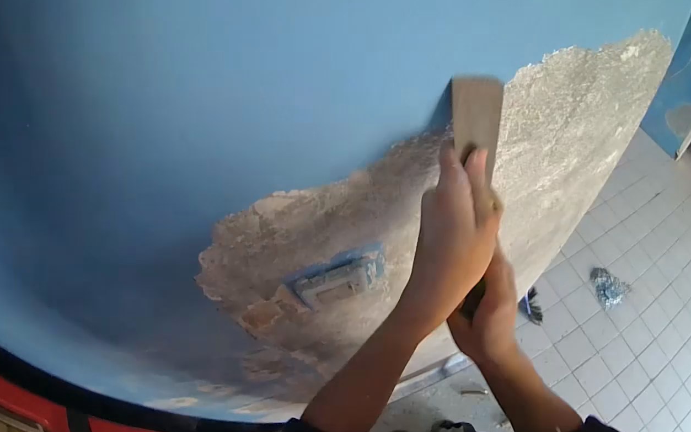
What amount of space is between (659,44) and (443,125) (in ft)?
1.050

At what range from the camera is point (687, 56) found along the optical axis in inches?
59.53

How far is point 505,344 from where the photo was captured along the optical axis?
247 millimetres

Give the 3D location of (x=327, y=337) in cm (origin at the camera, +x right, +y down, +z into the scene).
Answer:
(-3.7, 20.4, 54.9)

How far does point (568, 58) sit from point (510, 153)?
4.58 inches

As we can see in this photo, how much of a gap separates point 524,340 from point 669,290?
1194 mm

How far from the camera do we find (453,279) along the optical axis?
22.4cm

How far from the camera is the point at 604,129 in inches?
13.45

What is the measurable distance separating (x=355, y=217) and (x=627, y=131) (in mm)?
432

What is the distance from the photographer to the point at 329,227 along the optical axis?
0.309 m

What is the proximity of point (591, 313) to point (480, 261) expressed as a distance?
1.944m

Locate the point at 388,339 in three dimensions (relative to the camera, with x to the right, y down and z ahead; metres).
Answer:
(0.030, 0.096, 0.252)

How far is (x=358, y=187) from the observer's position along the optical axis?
276 millimetres

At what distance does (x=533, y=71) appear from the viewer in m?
0.229

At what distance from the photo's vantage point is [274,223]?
0.277 metres

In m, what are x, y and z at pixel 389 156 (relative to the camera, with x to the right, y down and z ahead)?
(0.034, -0.046, 0.261)

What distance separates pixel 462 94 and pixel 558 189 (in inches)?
12.38

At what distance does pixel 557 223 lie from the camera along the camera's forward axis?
54.6 centimetres
